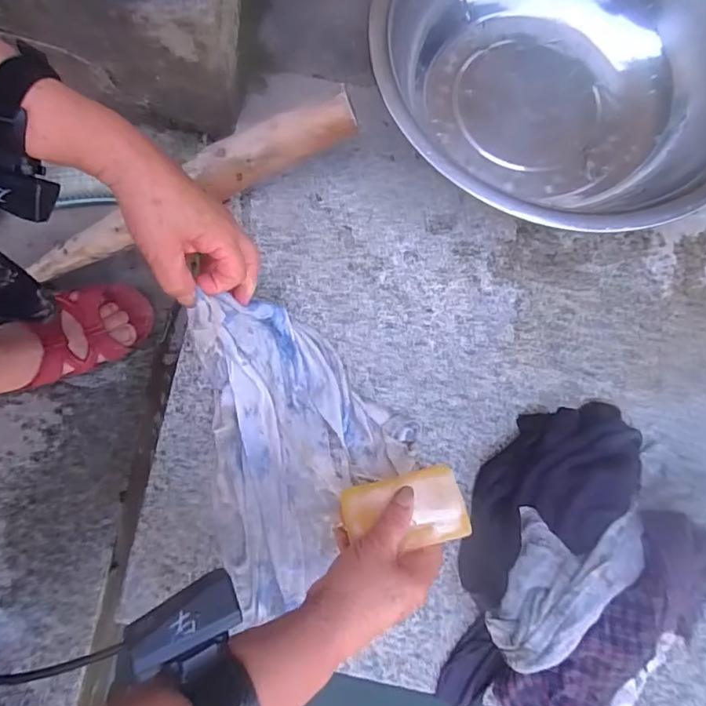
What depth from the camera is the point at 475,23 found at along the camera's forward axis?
550 mm

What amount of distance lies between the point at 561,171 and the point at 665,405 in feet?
0.879

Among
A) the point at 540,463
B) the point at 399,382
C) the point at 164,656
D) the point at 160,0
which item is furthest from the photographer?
the point at 399,382

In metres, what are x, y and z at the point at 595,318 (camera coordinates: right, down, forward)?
(0.254, -0.041, 0.551)

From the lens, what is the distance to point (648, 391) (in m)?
0.550

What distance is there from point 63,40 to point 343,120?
0.934 feet

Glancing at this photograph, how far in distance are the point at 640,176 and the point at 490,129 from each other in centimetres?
16.2

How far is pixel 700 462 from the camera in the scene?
0.544 meters

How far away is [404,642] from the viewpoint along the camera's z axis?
51.8cm

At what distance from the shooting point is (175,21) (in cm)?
38.3

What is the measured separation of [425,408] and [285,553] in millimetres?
194

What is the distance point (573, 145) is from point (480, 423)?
12.94 inches

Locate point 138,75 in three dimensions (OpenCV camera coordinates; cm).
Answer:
(-22.1, -28.6, 46.8)

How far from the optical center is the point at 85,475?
1.892ft

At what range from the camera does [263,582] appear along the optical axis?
0.499 metres

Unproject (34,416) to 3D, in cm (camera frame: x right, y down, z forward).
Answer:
(-37.3, 7.1, 57.6)

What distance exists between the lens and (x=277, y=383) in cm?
50.4

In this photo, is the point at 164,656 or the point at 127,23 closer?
the point at 164,656

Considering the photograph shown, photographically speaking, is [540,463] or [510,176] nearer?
[540,463]

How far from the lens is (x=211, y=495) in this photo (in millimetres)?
511

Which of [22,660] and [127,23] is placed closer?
[127,23]

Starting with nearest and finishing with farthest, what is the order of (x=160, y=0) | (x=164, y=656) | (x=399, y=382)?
(x=164, y=656) → (x=160, y=0) → (x=399, y=382)

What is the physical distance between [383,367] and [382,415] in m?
0.049
